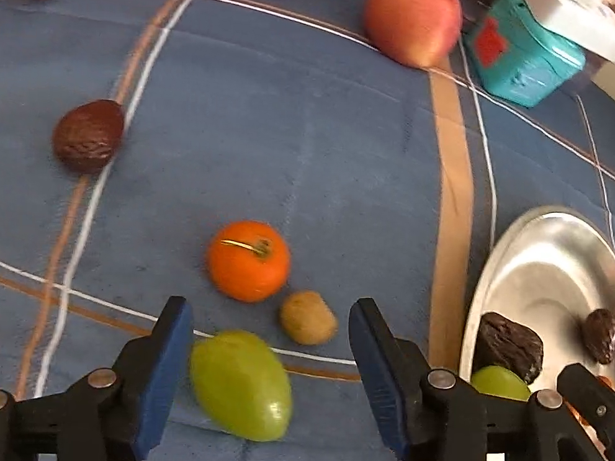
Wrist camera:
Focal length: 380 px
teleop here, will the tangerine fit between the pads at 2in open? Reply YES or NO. YES
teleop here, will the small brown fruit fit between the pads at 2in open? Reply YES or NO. YES
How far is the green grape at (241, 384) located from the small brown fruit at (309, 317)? 1.7in
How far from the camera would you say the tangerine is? 6.1in
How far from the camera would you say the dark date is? 6.4in
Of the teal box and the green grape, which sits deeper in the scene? the teal box
